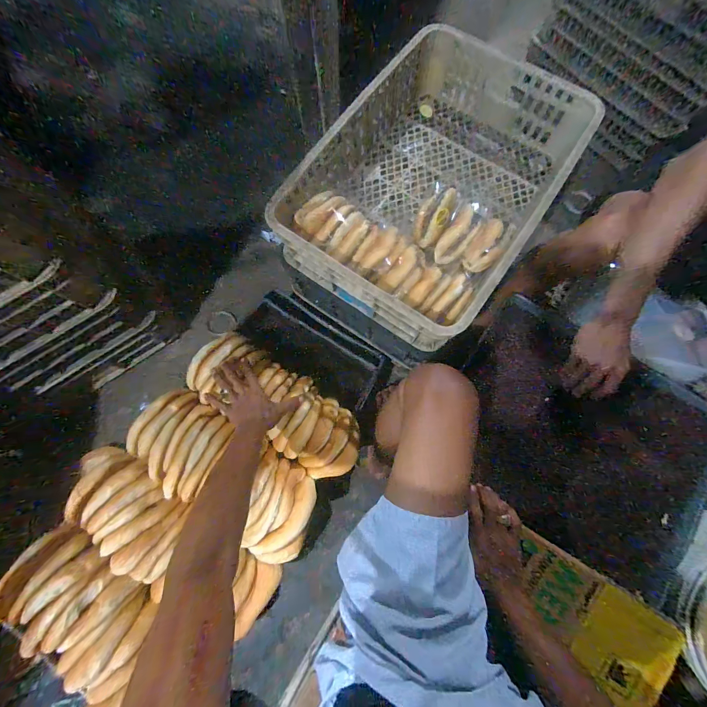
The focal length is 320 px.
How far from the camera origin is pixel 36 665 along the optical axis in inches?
21.68

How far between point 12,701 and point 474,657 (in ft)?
2.426

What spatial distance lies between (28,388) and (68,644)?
0.542 metres

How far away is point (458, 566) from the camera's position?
39.3 cm

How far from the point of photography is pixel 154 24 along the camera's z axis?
2.100 feet

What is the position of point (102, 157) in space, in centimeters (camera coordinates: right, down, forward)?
(-54.8, -42.8, 70.8)

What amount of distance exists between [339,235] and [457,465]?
1.551 feet

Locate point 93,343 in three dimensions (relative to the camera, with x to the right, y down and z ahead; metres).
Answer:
(-0.667, -0.026, 0.832)

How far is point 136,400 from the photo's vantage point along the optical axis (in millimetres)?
1004

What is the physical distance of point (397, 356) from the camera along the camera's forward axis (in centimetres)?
80.5

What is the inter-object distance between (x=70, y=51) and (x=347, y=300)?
679mm

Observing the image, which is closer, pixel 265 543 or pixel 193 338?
pixel 265 543

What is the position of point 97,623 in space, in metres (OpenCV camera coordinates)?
(-0.466, 0.492, 0.592)

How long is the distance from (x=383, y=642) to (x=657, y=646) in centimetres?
46.0

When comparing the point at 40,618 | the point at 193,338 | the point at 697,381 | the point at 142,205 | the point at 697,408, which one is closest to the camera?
the point at 40,618

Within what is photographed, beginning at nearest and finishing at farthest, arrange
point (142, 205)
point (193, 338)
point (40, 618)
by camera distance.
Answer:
point (40, 618) → point (142, 205) → point (193, 338)

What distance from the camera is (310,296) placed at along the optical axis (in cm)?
85.6

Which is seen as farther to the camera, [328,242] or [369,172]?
[369,172]

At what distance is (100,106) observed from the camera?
2.162ft

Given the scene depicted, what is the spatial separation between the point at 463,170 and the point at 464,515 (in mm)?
741

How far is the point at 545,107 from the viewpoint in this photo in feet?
2.348

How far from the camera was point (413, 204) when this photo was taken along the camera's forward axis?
2.472ft

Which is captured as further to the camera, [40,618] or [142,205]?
[142,205]
